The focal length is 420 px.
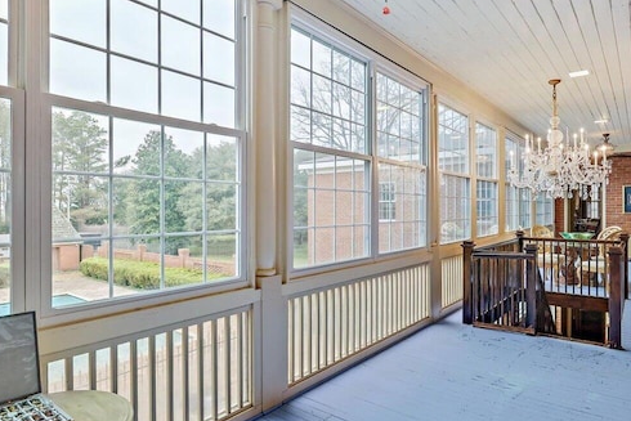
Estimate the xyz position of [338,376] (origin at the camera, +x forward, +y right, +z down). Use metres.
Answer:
(3.33, 0.18, 1.31)

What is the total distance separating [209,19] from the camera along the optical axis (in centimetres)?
257

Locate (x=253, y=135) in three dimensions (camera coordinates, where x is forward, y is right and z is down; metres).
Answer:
(2.73, -0.40, -0.48)

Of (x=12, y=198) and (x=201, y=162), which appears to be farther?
(x=201, y=162)

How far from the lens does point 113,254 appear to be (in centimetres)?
208

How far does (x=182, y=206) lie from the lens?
2392 millimetres

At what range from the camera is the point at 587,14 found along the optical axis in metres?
3.43

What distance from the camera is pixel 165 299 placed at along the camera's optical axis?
7.44ft

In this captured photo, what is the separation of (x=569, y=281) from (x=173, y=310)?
224 inches

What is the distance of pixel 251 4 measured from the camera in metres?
2.69

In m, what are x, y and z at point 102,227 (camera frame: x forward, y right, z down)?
(2.05, -1.02, 0.08)

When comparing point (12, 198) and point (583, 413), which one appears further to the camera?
point (583, 413)

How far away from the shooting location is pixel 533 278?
4503 mm

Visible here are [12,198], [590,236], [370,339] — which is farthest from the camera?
[590,236]

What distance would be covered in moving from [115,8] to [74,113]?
59cm

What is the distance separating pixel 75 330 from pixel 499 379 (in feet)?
9.65

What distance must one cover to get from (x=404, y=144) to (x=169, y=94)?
2722 mm

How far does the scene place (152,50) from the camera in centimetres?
228

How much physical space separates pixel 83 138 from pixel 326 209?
1.85 metres

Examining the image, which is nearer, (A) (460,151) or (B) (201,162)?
(B) (201,162)

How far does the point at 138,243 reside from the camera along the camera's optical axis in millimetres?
2184

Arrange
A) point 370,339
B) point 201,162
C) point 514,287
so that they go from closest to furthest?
1. point 201,162
2. point 370,339
3. point 514,287

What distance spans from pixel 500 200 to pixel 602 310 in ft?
8.93
